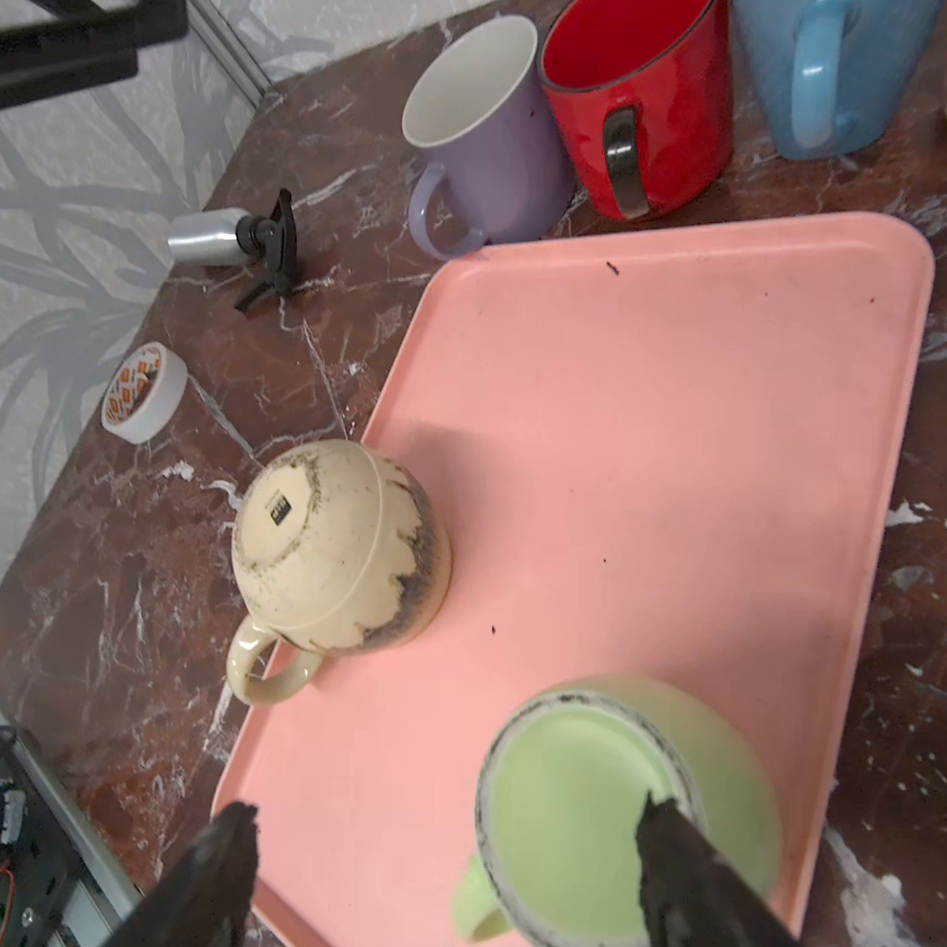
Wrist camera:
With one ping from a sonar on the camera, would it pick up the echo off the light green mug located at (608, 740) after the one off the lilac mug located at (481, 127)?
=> no
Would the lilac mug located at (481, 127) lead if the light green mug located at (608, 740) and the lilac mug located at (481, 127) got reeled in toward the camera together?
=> no
